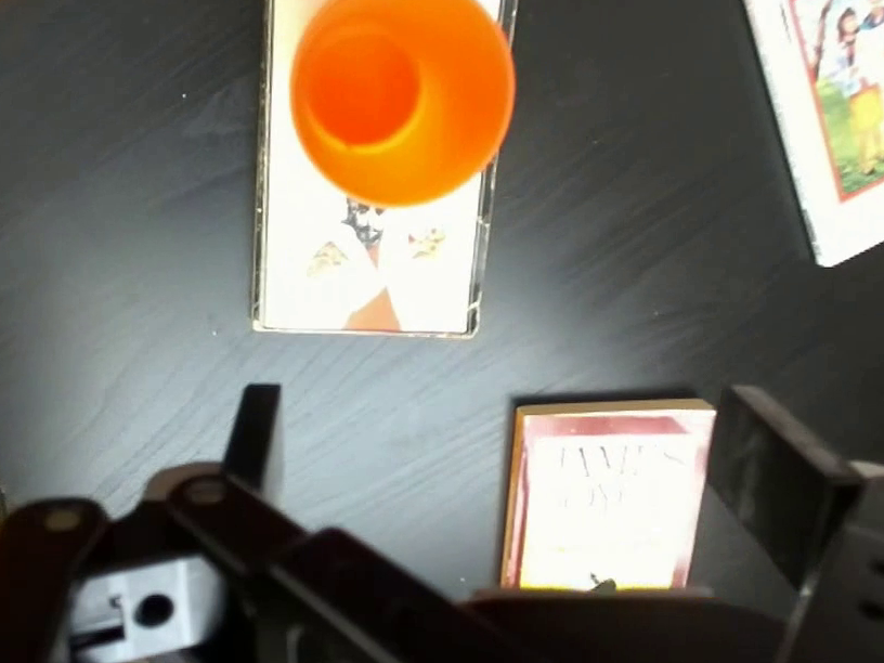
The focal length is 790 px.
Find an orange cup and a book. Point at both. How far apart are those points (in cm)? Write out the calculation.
Orange cup: pixel (404, 82), depth: about 34.3 cm
Book: pixel (606, 467), depth: about 42.3 cm
Offset across the image: about 21.3 cm
Depth offset = 42.3 - 34.3 = 8.0 cm
Distance = sqrt(offset across the image^2 + depth offset^2) = sqrt(21.3^2 + 8.0^2) = 22.8 cm
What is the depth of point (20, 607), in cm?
9.0
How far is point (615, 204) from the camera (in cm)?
39.5
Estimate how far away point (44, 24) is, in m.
0.334
